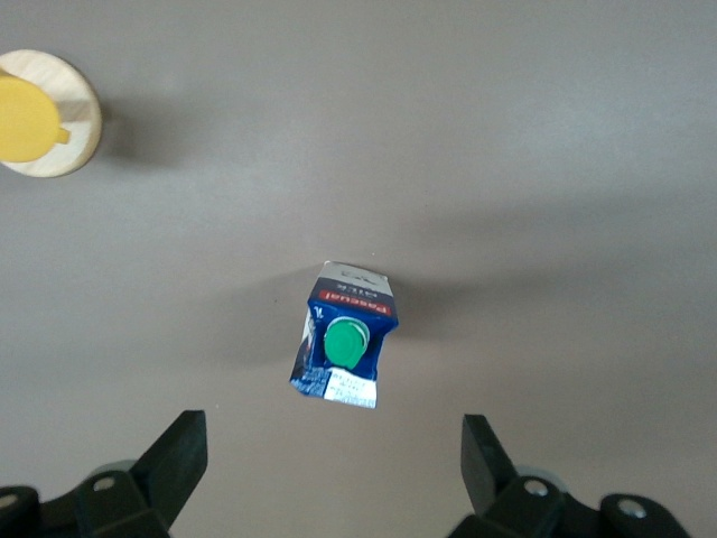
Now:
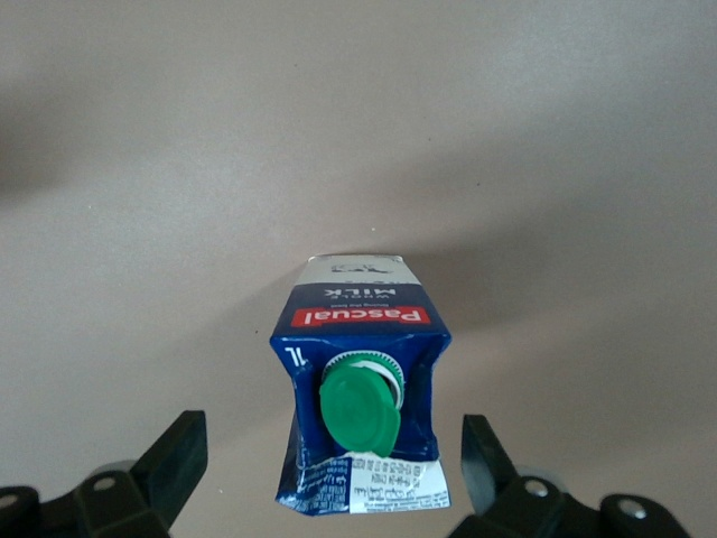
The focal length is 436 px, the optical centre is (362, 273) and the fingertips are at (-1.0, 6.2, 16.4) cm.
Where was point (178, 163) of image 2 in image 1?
[257, 175]
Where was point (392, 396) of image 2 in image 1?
[362, 345]
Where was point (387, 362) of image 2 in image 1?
[363, 327]
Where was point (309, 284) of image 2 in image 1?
[328, 278]
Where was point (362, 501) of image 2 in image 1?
[332, 393]
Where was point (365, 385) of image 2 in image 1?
[350, 335]
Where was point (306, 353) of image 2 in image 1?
[324, 312]
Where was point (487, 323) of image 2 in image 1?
[434, 336]
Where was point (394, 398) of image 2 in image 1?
[362, 346]
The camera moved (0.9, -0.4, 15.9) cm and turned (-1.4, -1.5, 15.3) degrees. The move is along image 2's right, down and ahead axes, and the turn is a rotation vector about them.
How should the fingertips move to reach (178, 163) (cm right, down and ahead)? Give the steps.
Match in image 1: (257, 175)
Lens distortion: small
With the camera's turn undone = (257, 175) rotated by (1.4, 1.5, -15.3) degrees = (245, 194)
Shift in x = 245 - 178 = 67 px
Pixels from centre = 245 - 362 = -117 px
Depth = (focal length * move right - pixels from centre * move ahead) / shift = (436 * 0.9 - (-117) * 15.9) / 67 = (392.4 - (-1860.3)) / 67 = 2252.7 / 67 = 33.6 cm
Right of the camera ≈ -14.3 cm
Down from the camera ≈ -8.6 cm
From the fingertips = (right, down, depth) - fingertips = (-14.3, -8.6, 33.6) - (-1.0, 6.2, 16.4) = (-13.3, -14.8, 17.2) cm
If I closed now, would that point be between the fingertips? no
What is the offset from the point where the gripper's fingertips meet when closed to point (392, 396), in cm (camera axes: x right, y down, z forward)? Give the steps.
Match in image 1: (362, 345)
Lens distortion: small
With the camera's turn undone = (362, 345) rotated by (1.4, 1.5, -15.3) degrees = (391, 330)
Shift in y = 330 - 396 = -66 px
Pixels from centre = 330 - 273 = 57 px
Depth = (focal length * move down - pixels from centre * move ahead) / shift = (436 * (-0.4) - 57 * 15.9) / (-66) = (-174.4 - 906.3) / (-66) = -1080.7 / (-66) = 16.4 cm
Right of the camera = (x - centre x) * depth / focal length = (392 - 362) * 16.4 / 436 = 1.1 cm
Down from the camera = (y - centre y) * depth / focal length = (396 - 273) * 16.4 / 436 = 4.6 cm
From the fingertips = (right, down, depth) - fingertips = (1.1, 4.6, 16.4) - (-1.0, 6.2, 16.4) = (2.1, -1.6, 0.0) cm
If I closed now, would that point be between the fingertips? maybe
